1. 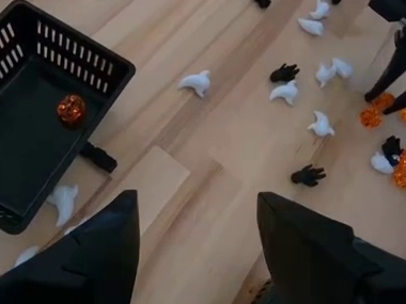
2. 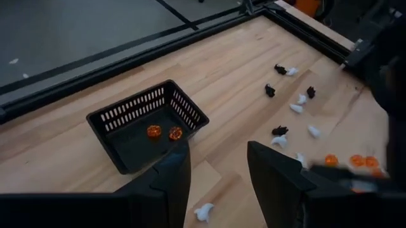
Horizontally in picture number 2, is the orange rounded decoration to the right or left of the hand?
Right
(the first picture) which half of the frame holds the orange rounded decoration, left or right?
Left
